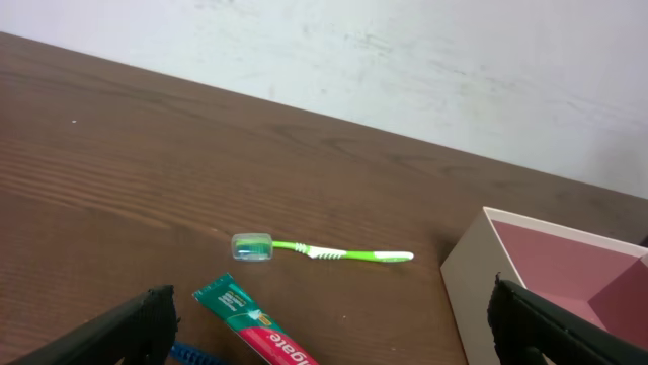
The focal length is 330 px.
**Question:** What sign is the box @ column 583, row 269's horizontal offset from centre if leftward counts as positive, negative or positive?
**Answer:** Negative

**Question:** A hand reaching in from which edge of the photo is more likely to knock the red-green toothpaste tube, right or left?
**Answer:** Left

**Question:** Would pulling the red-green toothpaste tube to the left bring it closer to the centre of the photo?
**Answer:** No

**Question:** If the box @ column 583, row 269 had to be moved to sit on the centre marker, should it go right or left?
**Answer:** Left

